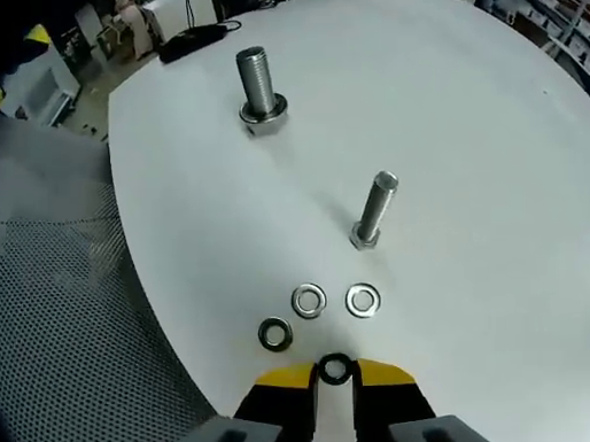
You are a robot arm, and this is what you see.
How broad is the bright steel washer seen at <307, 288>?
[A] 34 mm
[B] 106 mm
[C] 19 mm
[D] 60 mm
C

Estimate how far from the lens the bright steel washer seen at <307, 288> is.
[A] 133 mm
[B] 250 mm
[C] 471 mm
A

